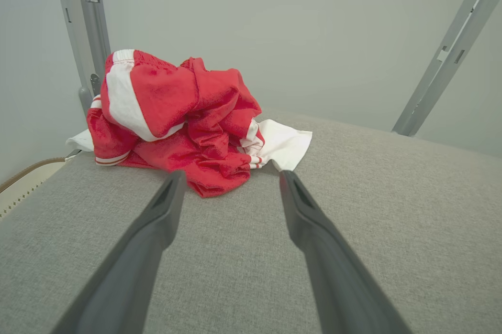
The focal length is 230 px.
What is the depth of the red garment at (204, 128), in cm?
25.7
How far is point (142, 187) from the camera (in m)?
0.263
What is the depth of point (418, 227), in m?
0.243
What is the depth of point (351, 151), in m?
0.347
